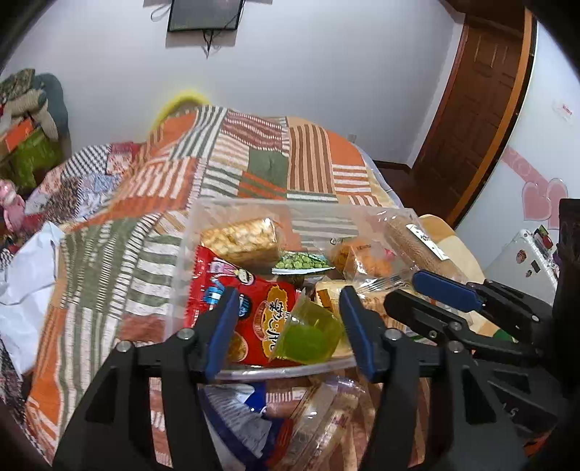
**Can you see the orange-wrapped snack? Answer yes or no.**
yes

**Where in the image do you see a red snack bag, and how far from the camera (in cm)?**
[254, 319], 15.5 cm

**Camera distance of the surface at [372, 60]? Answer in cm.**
118.3

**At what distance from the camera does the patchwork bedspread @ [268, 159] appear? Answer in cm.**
50.8

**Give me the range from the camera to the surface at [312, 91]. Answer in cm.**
129.8

